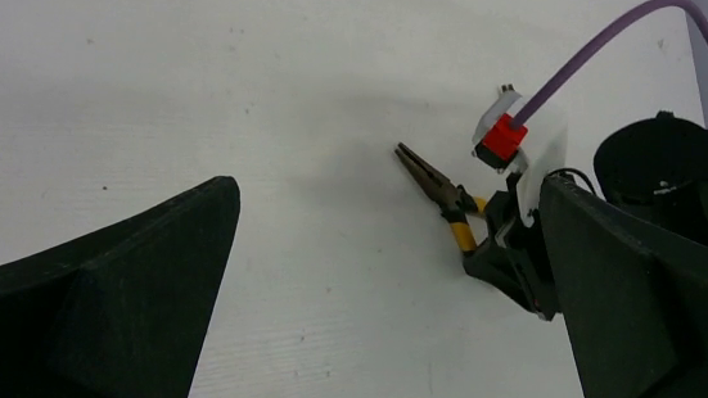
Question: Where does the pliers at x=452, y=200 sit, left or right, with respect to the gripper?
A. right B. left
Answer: A.

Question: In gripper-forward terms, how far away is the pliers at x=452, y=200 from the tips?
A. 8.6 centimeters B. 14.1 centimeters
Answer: B.

